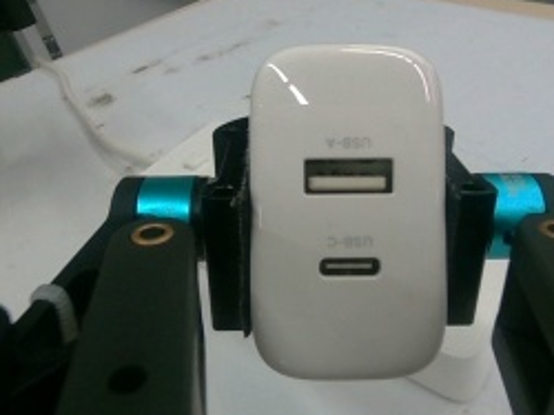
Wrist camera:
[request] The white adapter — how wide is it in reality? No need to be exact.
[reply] roughly 4 centimetres
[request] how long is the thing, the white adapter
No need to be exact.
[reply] roughly 6 centimetres
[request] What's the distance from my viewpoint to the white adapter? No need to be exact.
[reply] roughly 9 centimetres
